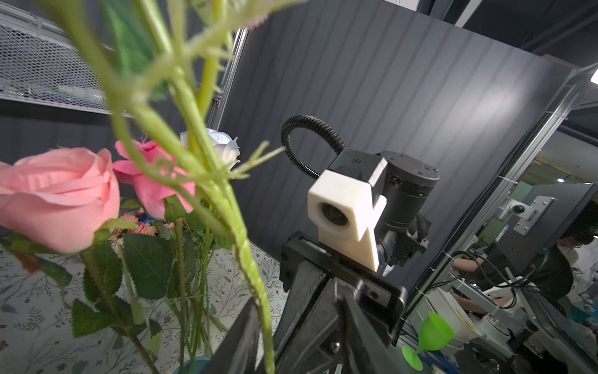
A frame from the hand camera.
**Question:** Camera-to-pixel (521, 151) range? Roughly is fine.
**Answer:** 59 centimetres.

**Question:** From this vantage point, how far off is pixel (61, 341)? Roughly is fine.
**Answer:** 39 centimetres.

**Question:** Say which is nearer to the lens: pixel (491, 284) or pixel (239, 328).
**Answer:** Pixel (239, 328).

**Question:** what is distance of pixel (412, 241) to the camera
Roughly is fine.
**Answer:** 25 centimetres.

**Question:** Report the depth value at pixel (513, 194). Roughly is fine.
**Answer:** 66 centimetres.

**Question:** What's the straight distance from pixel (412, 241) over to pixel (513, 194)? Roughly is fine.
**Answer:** 68 centimetres.

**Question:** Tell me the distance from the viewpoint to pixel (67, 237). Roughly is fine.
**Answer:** 12 centimetres.

